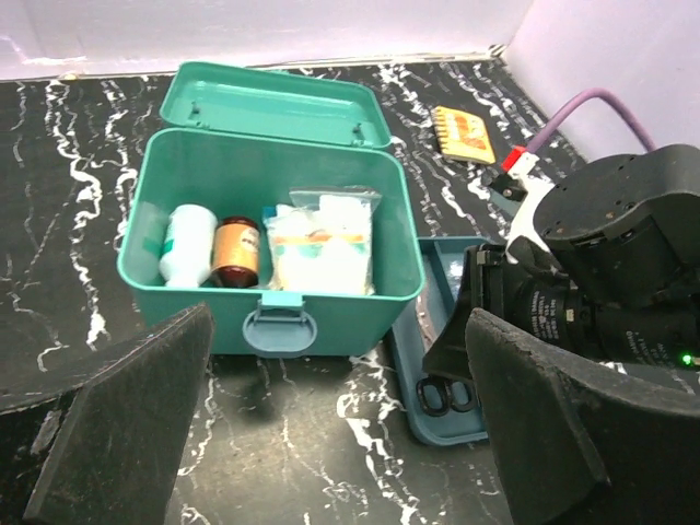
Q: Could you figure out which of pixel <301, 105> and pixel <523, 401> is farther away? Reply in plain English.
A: Between pixel <301, 105> and pixel <523, 401>, the one lying at greater depth is pixel <301, 105>.
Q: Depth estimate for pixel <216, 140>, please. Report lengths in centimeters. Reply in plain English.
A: The depth at pixel <216, 140> is 37 cm.
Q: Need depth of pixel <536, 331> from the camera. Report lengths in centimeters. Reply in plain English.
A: Looking through the camera, pixel <536, 331> is about 27 cm away.
